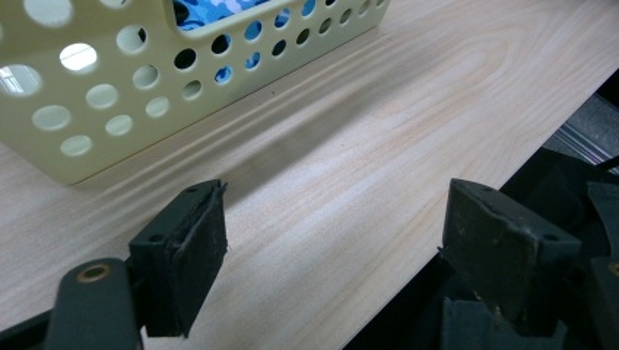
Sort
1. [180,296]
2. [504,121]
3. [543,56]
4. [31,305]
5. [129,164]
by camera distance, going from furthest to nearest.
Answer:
[543,56], [504,121], [129,164], [31,305], [180,296]

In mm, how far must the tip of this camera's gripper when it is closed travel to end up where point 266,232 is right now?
32

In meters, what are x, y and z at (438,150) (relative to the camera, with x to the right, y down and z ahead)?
(0.065, -0.012, 0.159)

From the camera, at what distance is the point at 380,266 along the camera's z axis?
125 millimetres

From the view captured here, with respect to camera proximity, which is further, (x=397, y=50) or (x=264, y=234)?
(x=397, y=50)

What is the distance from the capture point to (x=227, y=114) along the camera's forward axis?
14.9 centimetres

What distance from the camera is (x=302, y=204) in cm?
13.2

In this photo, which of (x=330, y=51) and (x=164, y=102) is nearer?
(x=164, y=102)

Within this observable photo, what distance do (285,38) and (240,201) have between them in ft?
0.249

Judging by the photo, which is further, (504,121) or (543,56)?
(543,56)

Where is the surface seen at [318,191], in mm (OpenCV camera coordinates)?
(4, 7, 137)

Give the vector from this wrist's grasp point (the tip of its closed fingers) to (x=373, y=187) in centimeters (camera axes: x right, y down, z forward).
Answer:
(1.9, -0.2, 2.9)

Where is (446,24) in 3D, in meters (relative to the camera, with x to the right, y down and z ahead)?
(0.094, -0.104, 0.216)

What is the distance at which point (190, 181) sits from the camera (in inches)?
5.11

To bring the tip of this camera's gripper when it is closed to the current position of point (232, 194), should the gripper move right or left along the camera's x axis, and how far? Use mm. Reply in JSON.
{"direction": "left", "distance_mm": 41}

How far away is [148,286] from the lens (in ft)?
0.206

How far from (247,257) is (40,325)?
0.067 m

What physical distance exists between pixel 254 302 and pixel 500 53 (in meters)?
0.216

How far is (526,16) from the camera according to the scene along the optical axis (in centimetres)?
23.8

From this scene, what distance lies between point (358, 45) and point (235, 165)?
0.109 metres

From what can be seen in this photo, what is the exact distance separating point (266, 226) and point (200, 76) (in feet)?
0.211

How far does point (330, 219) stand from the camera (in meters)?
0.131

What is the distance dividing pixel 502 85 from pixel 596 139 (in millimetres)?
1221

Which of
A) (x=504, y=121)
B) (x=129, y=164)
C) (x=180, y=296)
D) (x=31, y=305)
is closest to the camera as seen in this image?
(x=180, y=296)

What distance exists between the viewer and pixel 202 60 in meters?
0.118

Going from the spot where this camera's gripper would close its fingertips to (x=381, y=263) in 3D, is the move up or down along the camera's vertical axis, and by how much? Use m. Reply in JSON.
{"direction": "down", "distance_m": 0.027}

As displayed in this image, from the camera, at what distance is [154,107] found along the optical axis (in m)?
0.121
